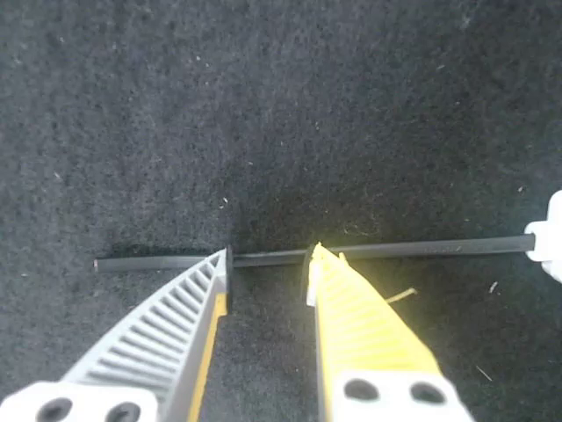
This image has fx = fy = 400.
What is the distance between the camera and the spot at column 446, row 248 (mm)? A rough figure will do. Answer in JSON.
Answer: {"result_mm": 126}
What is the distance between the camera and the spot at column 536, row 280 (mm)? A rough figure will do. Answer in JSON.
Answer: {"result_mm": 128}
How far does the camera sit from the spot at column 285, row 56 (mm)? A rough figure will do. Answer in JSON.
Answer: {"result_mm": 113}
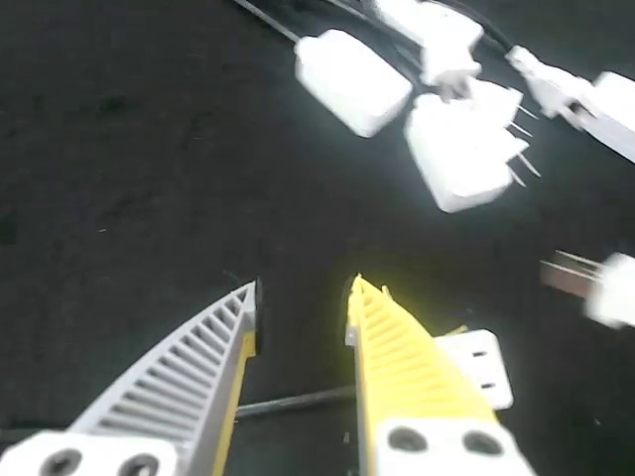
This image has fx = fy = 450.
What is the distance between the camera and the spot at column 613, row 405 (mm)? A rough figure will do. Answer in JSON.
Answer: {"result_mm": 193}
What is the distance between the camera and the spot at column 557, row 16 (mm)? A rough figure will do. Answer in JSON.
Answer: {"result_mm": 275}
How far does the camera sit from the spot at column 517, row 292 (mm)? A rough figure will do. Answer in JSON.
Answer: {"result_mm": 206}
